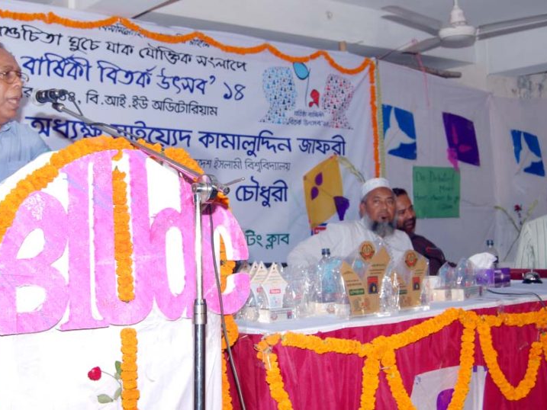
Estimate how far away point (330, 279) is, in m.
2.994
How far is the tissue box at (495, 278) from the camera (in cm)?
387.5
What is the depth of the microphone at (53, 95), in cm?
207.0
